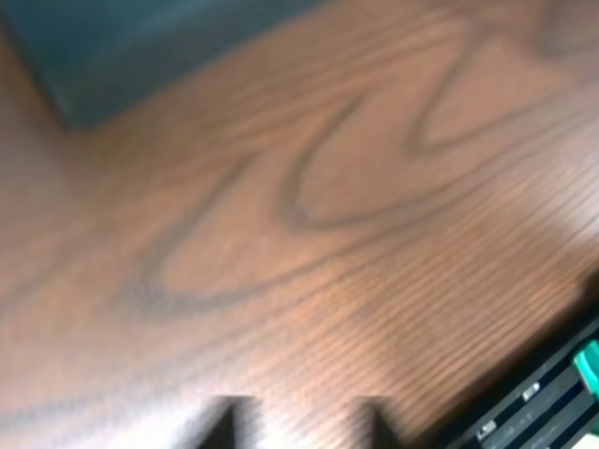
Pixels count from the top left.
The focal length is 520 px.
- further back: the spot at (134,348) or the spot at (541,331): The spot at (541,331).
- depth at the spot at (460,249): 34 centimetres.
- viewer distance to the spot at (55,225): 27 centimetres.
